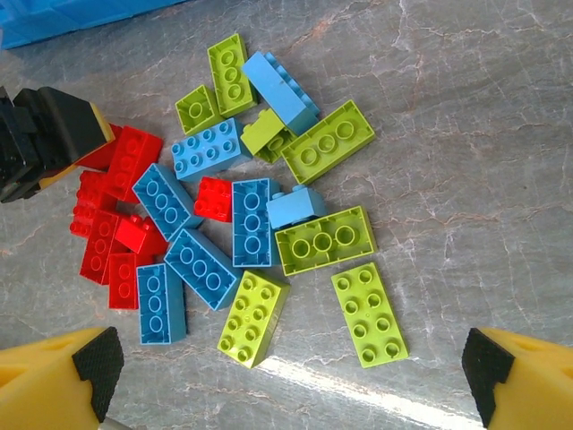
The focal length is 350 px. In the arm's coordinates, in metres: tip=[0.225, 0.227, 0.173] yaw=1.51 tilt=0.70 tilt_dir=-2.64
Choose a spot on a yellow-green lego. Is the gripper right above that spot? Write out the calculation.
Yellow-green lego: pixel (359, 287)
Where the gripper would land: (385, 291)
Error right in the image ≈ -0.017 m
Error up in the image ≈ 0.003 m
Image right, in the arm's axes = (cos(yaw), sin(yaw)) = (cos(1.51), sin(1.51)) = (0.061, 0.998)
Image up, in the arm's axes = (-sin(yaw), cos(yaw)) = (-0.998, 0.061)
Move = error right · image right + error up · image up = -0.017 · (0.061, 0.998) + 0.003 · (-0.998, 0.061) = (-0.004, -0.017) m
New position = tip + move = (0.225, 0.227) + (-0.004, -0.017) = (0.221, 0.210) m
Length of the move = √((-0.004)² + (-0.017)²) = 0.017 m
Lined up (within 0.02 m)? 0.017 < 0.02, so yes
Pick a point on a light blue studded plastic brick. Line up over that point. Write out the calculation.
Light blue studded plastic brick: pixel (255, 250)
Where the gripper would land: (385, 291)
Error right in the image ≈ -0.092 m
Error up in the image ≈ 0.028 m
Image right, in the arm's axes = (cos(yaw), sin(yaw)) = (cos(1.51), sin(1.51)) = (0.061, 0.998)
Image up, in the arm's axes = (-sin(yaw), cos(yaw)) = (-0.998, 0.061)
Move = error right · image right + error up · image up = -0.092 · (0.061, 0.998) + 0.028 · (-0.998, 0.061) = (-0.034, -0.090) m
New position = tip + move = (0.225, 0.227) + (-0.034, -0.090) = (0.191, 0.137) m
Length of the move = √((-0.034)² + (-0.090)²) = 0.096 m
Lined up to begin with (within 0.02 m)? 0.096 ≥ 0.02, so no
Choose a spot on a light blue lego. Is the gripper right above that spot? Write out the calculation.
Light blue lego: pixel (201, 264)
Where the gripper would land: (385, 291)
Error right in the image ≈ -0.139 m
Error up in the image ≈ 0.018 m
Image right, in the arm's axes = (cos(yaw), sin(yaw)) = (cos(1.51), sin(1.51)) = (0.061, 0.998)
Image up, in the arm's axes = (-sin(yaw), cos(yaw)) = (-0.998, 0.061)
Move = error right · image right + error up · image up = -0.139 · (0.061, 0.998) + 0.018 · (-0.998, 0.061) = (-0.026, -0.138) m
New position = tip + move = (0.225, 0.227) + (-0.026, -0.138) = (0.199, 0.089) m
Length of the move = √((-0.026)² + (-0.138)²) = 0.140 m
Lined up (within 0.02 m)? 0.140 ≥ 0.02, so no
